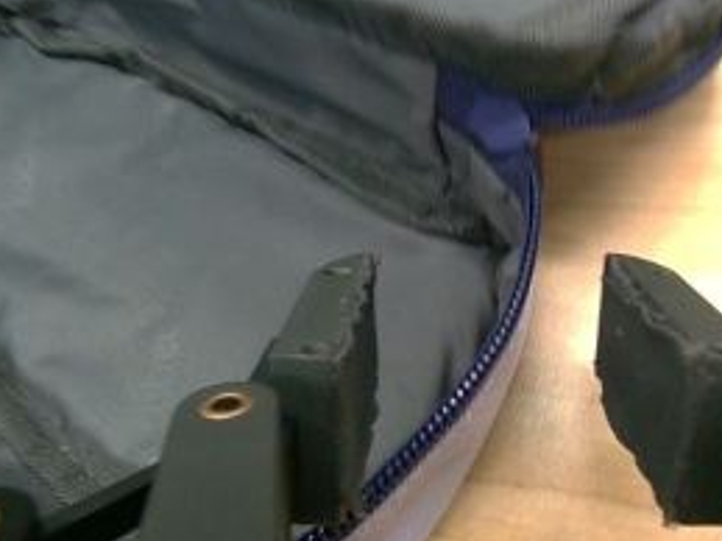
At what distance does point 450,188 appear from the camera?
134mm

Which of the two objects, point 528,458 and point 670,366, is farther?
point 528,458

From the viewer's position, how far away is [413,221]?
0.454ft

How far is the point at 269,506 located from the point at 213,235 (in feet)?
0.381

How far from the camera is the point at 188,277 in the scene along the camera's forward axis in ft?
0.519

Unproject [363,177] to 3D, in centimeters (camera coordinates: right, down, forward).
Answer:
(0.1, -2.3, 14.9)

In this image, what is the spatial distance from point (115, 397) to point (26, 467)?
0.021 m

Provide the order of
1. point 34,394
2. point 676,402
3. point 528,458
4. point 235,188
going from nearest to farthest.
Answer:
point 676,402
point 528,458
point 34,394
point 235,188

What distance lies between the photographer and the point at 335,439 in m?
0.072

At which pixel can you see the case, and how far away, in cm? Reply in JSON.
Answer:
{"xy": [129, 224], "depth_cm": 17.3}

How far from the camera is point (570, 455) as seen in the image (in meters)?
0.121

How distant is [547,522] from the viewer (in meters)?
0.117

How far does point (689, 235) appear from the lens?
0.131 m

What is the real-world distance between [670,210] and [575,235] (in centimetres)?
2.3

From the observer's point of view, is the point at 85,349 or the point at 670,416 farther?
the point at 85,349

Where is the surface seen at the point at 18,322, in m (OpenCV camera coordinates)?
(-0.085, 0.013, 0.163)

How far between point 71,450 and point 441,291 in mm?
83

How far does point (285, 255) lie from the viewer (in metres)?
0.152
